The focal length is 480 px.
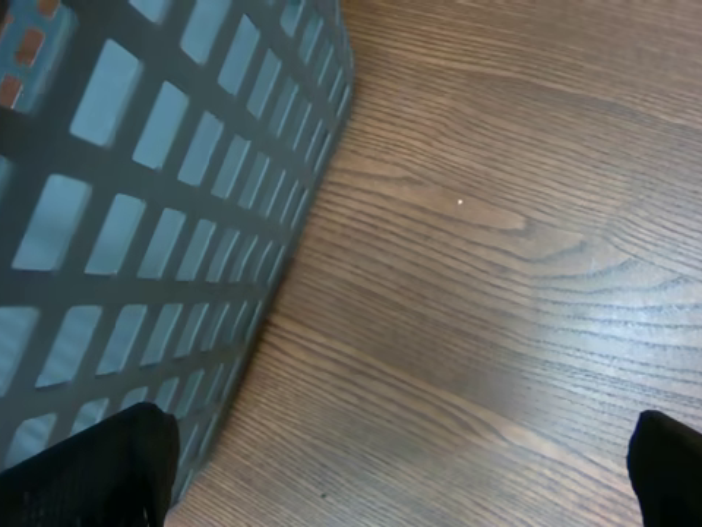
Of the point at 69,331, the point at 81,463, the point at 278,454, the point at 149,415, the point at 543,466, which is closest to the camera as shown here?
the point at 81,463

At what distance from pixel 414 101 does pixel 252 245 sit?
15.9 cm

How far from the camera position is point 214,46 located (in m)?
0.165

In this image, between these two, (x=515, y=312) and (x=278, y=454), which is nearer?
(x=515, y=312)

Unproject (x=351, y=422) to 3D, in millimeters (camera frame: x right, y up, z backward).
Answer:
(1, -106, -317)

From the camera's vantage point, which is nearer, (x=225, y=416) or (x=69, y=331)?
(x=69, y=331)

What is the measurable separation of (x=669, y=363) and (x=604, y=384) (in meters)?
0.039

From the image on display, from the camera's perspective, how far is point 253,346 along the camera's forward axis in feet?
1.092

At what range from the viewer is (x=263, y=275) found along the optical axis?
0.287m

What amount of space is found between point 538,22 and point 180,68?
25.9cm

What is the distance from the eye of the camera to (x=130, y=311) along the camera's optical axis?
17.7 centimetres

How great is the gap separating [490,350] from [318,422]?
12.5 centimetres

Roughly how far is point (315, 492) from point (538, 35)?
1.121 ft

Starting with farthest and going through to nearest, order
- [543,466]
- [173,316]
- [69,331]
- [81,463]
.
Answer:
[543,466], [173,316], [69,331], [81,463]

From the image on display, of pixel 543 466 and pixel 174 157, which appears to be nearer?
pixel 174 157

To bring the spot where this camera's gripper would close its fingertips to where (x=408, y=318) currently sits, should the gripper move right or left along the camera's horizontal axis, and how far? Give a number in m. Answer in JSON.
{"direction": "right", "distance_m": 0.030}

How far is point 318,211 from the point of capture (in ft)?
1.114

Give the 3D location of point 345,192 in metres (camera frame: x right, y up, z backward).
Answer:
(-0.003, 0.050, -0.335)

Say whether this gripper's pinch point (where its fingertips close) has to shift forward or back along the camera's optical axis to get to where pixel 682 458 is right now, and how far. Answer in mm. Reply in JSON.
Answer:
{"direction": "back", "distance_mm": 21}

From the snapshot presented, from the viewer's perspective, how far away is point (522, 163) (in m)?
0.303

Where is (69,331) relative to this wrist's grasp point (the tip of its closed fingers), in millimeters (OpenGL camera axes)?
(-93, 13, -57)

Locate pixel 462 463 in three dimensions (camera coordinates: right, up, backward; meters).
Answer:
(0.071, -0.126, -0.294)

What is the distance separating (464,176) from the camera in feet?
1.028

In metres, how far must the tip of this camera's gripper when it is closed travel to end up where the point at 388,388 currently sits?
0.224

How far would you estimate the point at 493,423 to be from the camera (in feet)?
0.956

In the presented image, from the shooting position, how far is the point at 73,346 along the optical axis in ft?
0.511

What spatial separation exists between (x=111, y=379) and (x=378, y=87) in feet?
0.829
